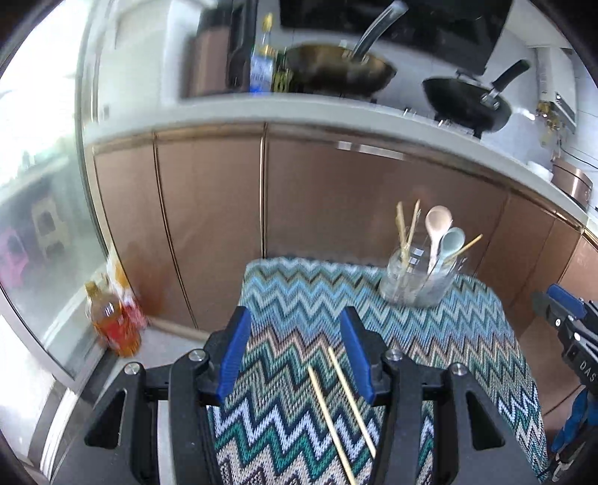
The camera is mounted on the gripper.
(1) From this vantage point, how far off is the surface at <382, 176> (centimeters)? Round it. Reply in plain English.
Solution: Along the camera's viewing axis, the surface at <382, 176> is 39 cm out.
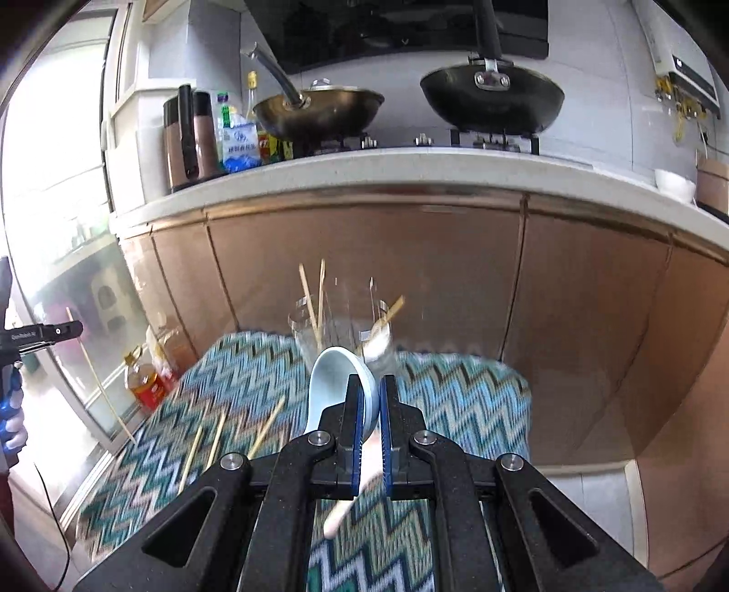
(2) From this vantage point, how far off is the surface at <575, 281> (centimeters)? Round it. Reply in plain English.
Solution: Along the camera's viewing axis, the surface at <575, 281> is 34 cm out.
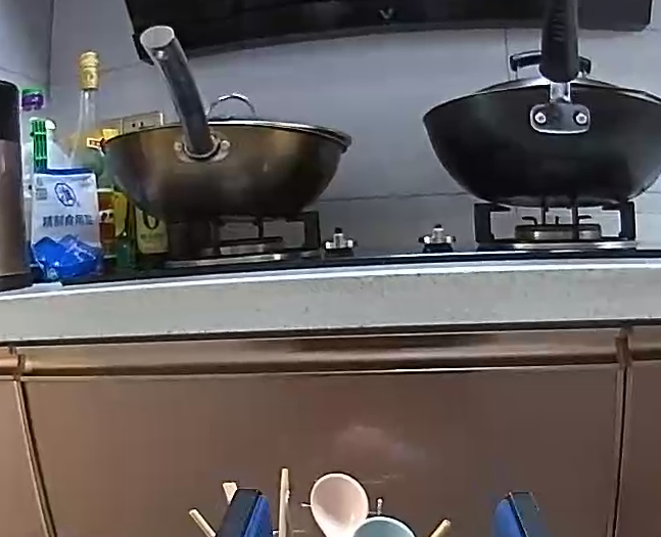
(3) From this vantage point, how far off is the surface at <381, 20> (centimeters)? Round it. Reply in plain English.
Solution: Along the camera's viewing axis, the surface at <381, 20> is 99 cm out.
